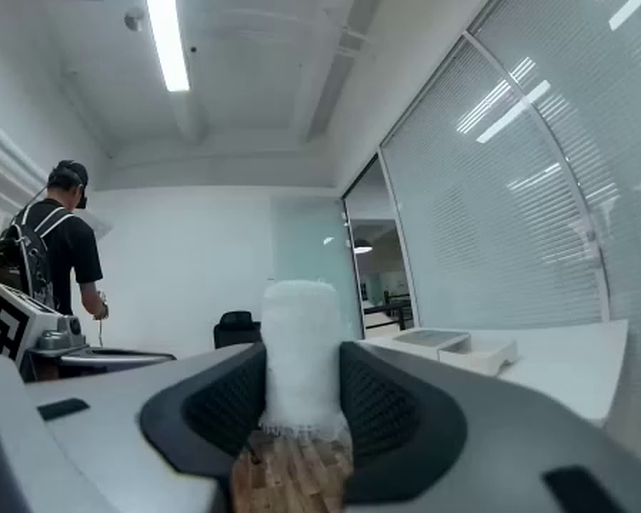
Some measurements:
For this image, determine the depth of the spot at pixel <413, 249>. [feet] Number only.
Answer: 4.8
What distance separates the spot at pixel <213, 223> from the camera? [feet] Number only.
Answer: 6.9
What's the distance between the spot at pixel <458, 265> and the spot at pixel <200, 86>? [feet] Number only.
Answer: 9.5
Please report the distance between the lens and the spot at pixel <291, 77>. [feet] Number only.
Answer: 6.4
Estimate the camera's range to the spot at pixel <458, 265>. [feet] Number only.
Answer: 3.7
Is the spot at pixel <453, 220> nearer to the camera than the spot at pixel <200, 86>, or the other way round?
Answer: spot at pixel <453, 220>
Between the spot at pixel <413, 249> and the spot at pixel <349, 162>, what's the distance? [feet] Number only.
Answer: 4.2
